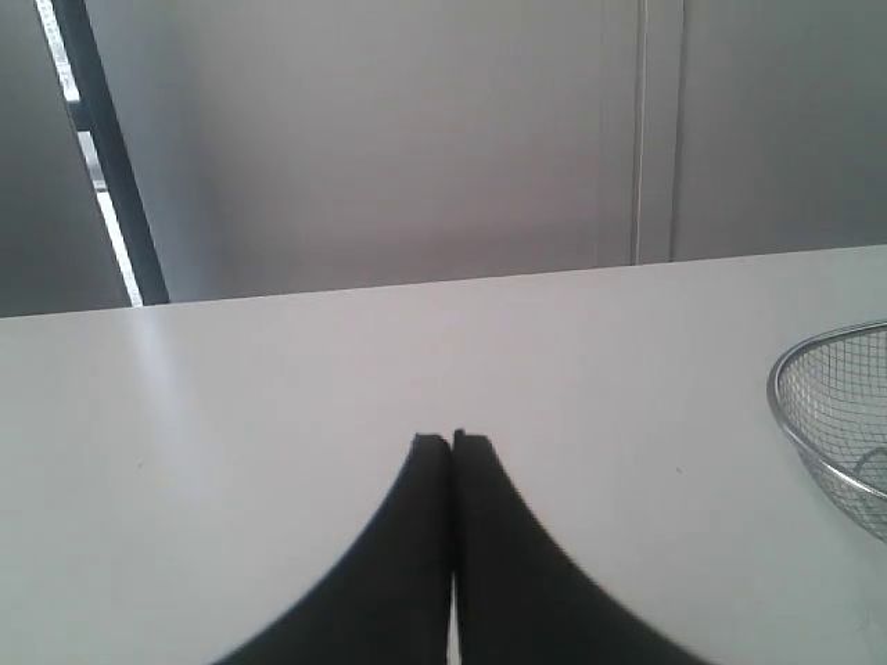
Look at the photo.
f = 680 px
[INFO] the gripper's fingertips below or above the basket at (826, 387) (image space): below
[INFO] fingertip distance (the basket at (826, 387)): 39 cm
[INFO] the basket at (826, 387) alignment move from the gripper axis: right: 24 cm / down: 13 cm
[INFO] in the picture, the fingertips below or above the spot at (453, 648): above
